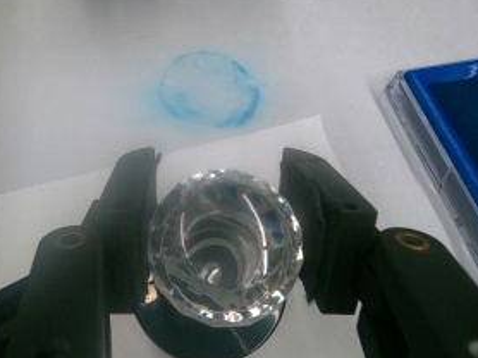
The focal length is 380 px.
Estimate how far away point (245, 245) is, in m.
0.079
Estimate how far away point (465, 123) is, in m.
0.162
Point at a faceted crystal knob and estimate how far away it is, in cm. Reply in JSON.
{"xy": [226, 240], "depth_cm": 8.0}
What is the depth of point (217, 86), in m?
0.183
